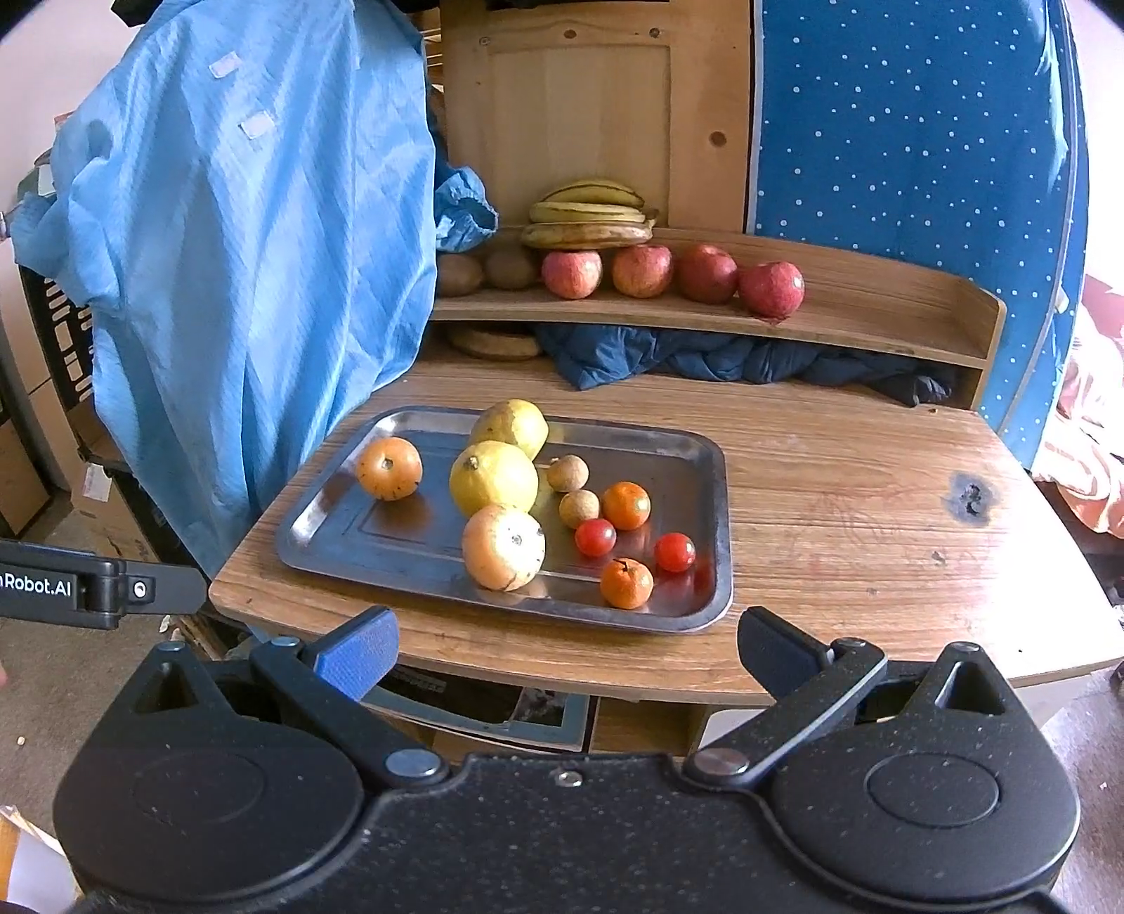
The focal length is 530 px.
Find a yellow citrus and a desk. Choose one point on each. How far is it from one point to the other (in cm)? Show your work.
Yellow citrus: at (494, 479), depth ≈ 31.8 cm
Desk: at (879, 507), depth ≈ 35.4 cm
Gap in the image plane ≈ 28.4 cm
Depth gap = 35.4 - 31.8 = 3.6 cm
Total distance = √(gap in the image plane² + depth gap²) = √(28.4² + 3.6²) = 28.6 cm
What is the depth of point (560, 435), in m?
0.43
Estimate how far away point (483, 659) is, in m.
0.27
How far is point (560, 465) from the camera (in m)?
0.37
